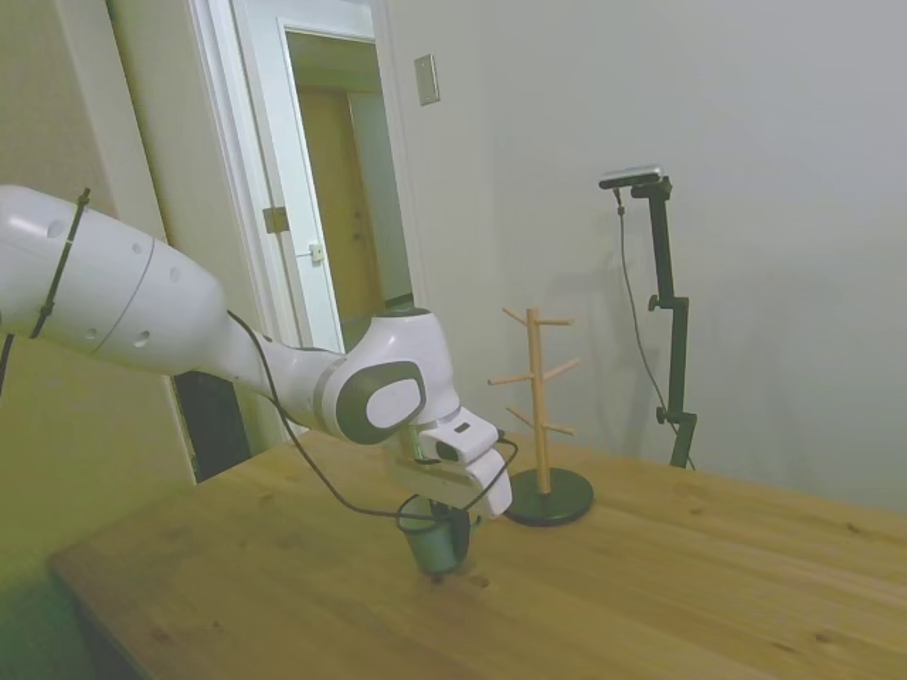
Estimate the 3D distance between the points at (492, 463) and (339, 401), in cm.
19.6
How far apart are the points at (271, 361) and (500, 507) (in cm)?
31.2
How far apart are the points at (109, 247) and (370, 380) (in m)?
0.259
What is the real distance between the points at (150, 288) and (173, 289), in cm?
1.7
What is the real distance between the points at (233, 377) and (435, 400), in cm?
22.4
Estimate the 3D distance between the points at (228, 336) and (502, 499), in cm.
35.3
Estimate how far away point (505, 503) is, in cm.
64.9
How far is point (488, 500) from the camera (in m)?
0.637
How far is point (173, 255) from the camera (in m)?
0.452
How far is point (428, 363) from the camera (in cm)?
63.4
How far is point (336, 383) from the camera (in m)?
0.576
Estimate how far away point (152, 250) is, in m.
0.441
